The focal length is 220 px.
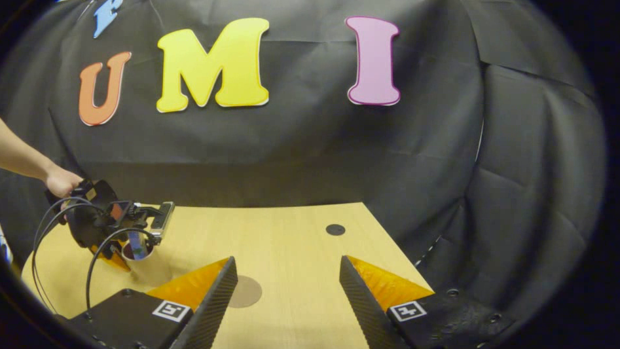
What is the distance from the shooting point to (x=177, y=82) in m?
0.46

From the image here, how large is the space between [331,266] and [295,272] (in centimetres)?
7.6

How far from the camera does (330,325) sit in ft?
0.83

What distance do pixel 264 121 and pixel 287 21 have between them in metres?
0.35

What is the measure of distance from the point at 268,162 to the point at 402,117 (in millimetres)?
421

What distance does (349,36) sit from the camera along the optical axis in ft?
1.52

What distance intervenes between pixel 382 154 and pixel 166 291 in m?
0.61

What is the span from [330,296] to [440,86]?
2.348 ft

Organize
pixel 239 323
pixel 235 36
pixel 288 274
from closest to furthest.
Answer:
1. pixel 239 323
2. pixel 288 274
3. pixel 235 36

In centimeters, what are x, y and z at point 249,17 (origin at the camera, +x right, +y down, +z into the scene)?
(-16.0, -51.2, 42.1)

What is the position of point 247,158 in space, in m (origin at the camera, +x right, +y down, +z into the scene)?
(-0.170, -0.050, 0.555)

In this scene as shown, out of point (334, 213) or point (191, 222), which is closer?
point (191, 222)

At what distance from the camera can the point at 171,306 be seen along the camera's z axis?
0.06m

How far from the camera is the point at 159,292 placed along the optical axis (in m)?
0.08

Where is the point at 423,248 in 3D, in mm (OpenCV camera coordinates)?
(510, 373, 784)

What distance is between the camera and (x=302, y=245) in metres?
0.45

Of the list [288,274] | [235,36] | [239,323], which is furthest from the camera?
[235,36]

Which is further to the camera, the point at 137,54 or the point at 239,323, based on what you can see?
the point at 137,54

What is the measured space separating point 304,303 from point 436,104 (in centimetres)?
69.5

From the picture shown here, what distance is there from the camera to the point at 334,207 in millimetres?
627

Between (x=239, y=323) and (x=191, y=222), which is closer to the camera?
(x=239, y=323)

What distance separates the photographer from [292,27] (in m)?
0.45

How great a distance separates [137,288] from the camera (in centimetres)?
23.6
